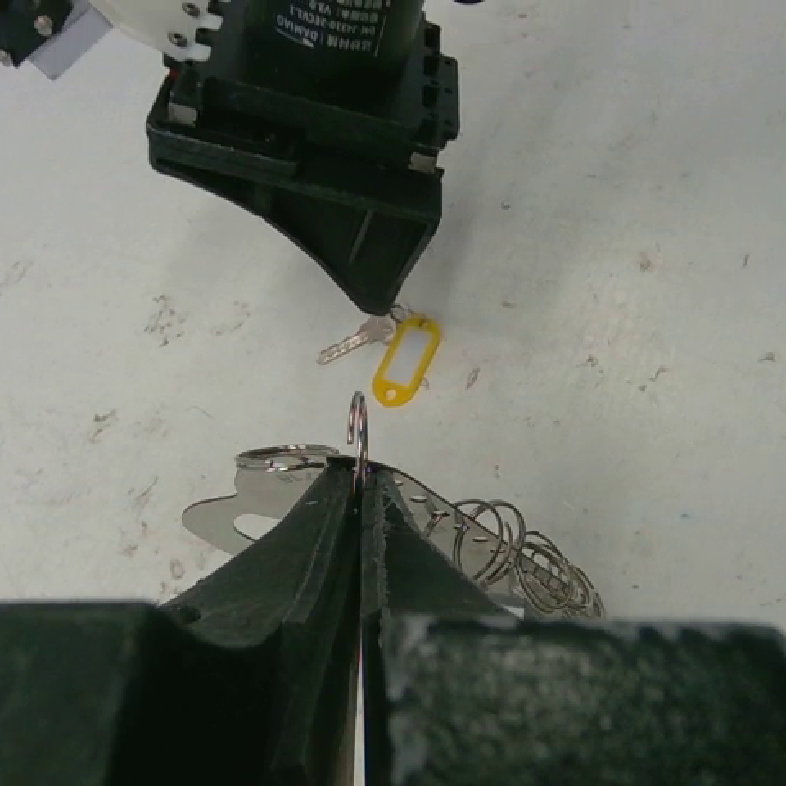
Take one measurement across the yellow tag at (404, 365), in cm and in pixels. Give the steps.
Actual span ≈ 5.0 cm
Edges: (384, 406), (428, 318)
Apparent span = √((428 - 384)² + (406 - 318)²) = 98 px
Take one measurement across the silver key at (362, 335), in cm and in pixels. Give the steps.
Actual span ≈ 4.1 cm
Edges: (322, 350), (396, 324)
Apparent span = √((396 - 322)² + (350 - 324)²) = 78 px
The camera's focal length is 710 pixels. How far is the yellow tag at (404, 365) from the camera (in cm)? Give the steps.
Distance from the camera = focal length · actual span / apparent span = 710 · 5.0 / 98 = 36.2 cm
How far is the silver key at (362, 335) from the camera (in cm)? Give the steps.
Distance from the camera = focal length · actual span / apparent span = 710 · 4.1 / 78 = 37.3 cm
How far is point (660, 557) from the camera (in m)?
0.27
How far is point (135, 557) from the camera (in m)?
0.35
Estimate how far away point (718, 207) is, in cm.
33.1
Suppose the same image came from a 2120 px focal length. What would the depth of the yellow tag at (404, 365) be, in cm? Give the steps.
Distance from the camera = focal length · actual span / apparent span = 2120 · 5.0 / 98 = 108.2 cm
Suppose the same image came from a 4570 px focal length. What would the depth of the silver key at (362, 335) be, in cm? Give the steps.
Distance from the camera = focal length · actual span / apparent span = 4570 · 4.1 / 78 = 240.2 cm
